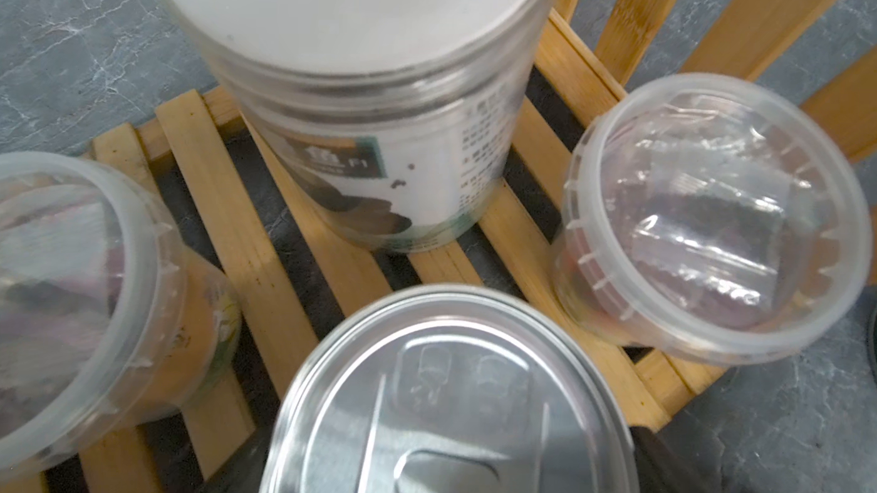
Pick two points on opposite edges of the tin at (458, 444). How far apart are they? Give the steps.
Real size: about 7.0 cm
Endpoints: (272, 445), (631, 444)
Size in the image = sqrt((631 - 272)^2 + (445 - 444)^2) = 359 px
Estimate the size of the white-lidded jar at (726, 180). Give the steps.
Real size: about 6.8 cm
Endpoints: (687, 358), (748, 82)
Size in the image = sqrt((748 - 687)^2 + (358 - 82)^2) = 283 px
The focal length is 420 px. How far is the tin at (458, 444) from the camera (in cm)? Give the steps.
Distance = focal length * real size / size in the image = 420 * 7.0 / 359 = 8.2 cm
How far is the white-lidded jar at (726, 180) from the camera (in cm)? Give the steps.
Distance = focal length * real size / size in the image = 420 * 6.8 / 283 = 10.1 cm
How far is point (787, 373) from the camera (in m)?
0.171
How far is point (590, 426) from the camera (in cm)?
8.5
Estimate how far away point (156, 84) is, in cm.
21.2
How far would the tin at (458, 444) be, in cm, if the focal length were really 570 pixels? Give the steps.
Distance = focal length * real size / size in the image = 570 * 7.0 / 359 = 11.1 cm
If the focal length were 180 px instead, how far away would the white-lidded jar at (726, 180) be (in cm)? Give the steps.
Distance = focal length * real size / size in the image = 180 * 6.8 / 283 = 4.3 cm
